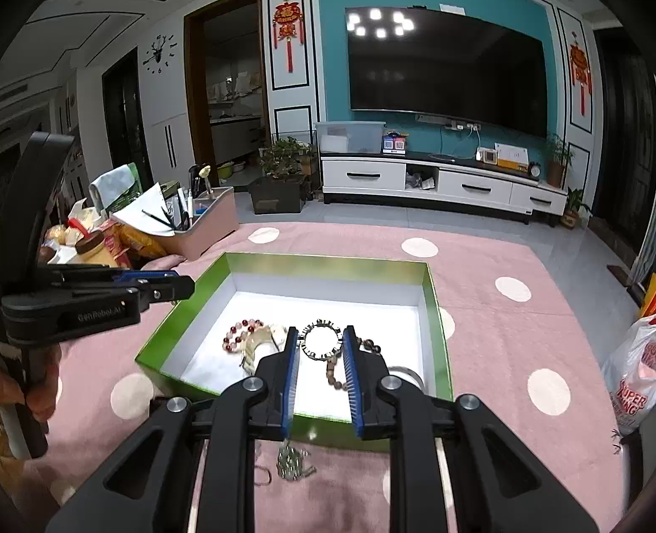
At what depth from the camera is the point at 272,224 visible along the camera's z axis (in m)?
0.590

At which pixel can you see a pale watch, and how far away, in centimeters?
[263,337], 29.1 centimeters

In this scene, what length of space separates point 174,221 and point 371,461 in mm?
549

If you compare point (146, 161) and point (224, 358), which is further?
point (146, 161)

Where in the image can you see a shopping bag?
[637,382]

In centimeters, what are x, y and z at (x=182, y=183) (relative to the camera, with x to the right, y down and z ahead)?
(-164.5, -94.5, 249.6)

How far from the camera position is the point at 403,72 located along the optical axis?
1.477 meters

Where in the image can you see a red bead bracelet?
[241,330]

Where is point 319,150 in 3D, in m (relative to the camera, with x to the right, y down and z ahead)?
(-0.056, -0.835, 1.734)

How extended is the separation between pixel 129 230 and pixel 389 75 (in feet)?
6.432

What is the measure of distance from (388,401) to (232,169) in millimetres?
3602

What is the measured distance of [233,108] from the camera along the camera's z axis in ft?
11.362

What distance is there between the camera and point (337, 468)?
172 millimetres

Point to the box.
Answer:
[429, 290]

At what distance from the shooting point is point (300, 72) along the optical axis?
1649 millimetres

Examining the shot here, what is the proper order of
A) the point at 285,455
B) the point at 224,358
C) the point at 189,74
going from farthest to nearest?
the point at 189,74, the point at 224,358, the point at 285,455

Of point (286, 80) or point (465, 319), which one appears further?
point (286, 80)

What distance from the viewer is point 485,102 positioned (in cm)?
141.0

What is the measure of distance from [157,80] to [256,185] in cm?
196.6

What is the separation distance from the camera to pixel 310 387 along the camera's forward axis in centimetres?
24.7

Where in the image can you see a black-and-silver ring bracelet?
(321, 341)

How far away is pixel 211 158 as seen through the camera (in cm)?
250.0
